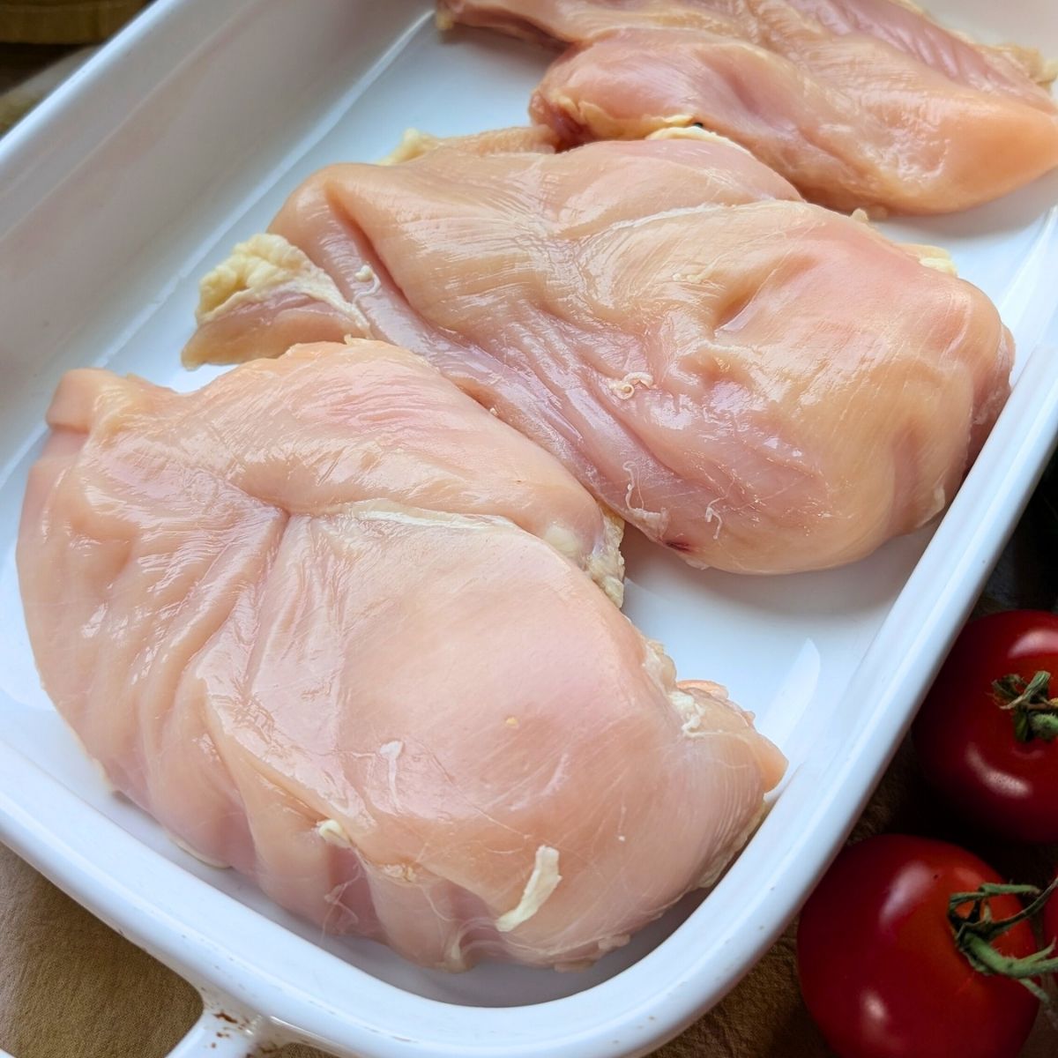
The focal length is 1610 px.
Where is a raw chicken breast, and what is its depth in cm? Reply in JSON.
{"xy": [647, 333], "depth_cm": 37.7}
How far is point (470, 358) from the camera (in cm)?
40.0
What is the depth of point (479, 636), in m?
0.332
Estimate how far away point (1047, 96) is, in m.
0.436
